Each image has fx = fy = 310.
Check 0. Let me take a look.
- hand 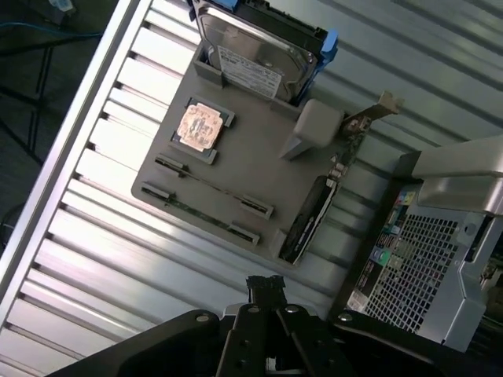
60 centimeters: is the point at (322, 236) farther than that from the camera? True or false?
False.

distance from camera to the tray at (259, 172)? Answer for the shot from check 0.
36.1 centimeters.

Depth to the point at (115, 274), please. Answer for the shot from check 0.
37.0 centimeters.

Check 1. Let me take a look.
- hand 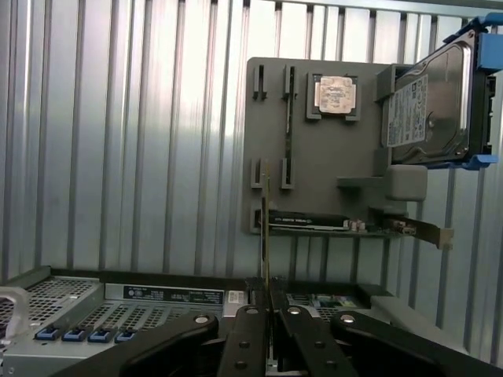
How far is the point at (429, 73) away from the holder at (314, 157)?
14.5 centimeters.

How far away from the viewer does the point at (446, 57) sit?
26.0 centimeters.

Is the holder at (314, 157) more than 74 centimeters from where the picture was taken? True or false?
False.

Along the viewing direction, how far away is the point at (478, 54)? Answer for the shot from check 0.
37.9 centimeters.

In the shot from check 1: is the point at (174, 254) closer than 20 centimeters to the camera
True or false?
False.

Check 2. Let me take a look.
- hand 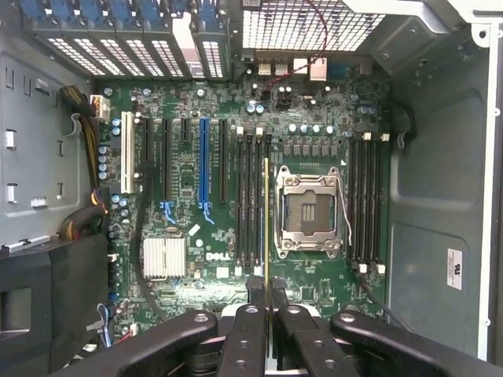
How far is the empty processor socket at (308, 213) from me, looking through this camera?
34.5 centimeters.

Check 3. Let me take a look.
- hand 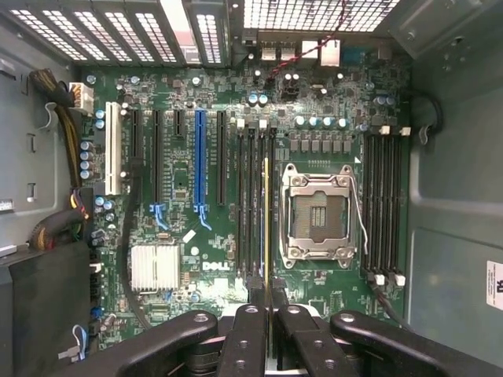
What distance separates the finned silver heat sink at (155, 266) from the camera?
29.7 centimeters.

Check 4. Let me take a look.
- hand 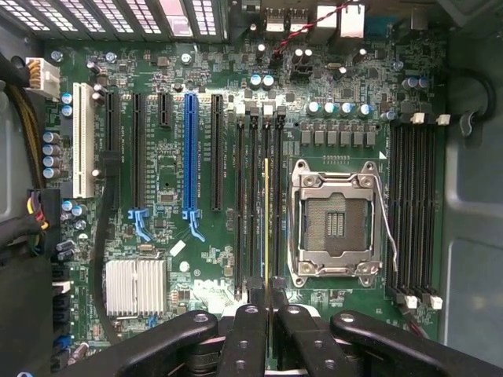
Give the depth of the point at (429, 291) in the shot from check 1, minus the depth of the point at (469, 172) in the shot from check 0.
16.4 centimeters.

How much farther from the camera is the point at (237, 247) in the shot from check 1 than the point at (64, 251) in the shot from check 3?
14.1 centimeters.

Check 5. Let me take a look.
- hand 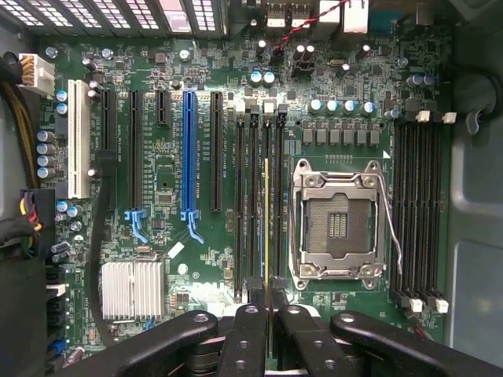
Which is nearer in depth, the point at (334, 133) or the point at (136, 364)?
The point at (136, 364).

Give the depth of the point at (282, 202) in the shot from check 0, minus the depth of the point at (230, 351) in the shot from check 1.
28.1 centimeters.

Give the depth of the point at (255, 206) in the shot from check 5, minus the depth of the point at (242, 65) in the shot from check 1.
-14.1 centimeters.

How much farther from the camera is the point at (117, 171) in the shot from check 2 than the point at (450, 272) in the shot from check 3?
8.8 centimeters.

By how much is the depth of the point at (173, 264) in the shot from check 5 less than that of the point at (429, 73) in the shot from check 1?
4.1 centimeters.

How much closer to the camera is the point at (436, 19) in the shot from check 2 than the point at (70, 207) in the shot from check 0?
16.2 centimeters.

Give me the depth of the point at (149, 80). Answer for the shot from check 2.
33.7 centimeters.

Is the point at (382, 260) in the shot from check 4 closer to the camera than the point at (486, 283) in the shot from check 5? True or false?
False.

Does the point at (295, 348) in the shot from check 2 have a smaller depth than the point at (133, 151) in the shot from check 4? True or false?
True.

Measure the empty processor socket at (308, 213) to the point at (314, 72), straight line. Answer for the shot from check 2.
14.8 centimeters.

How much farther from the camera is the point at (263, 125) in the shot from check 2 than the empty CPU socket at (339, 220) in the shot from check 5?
9.7 centimeters.

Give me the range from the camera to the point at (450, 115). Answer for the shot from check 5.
22.6 centimeters.

